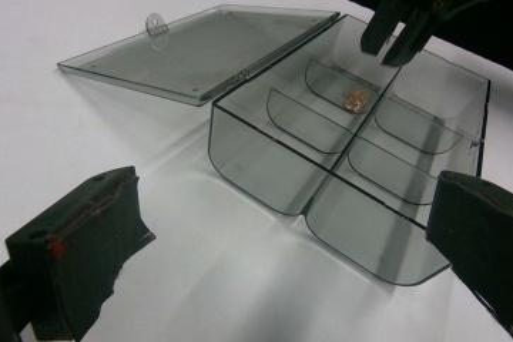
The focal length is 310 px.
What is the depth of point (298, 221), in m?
0.16
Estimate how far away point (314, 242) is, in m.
0.16
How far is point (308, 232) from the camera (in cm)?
15.9
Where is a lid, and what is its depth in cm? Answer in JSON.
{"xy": [184, 60], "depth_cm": 24.0}
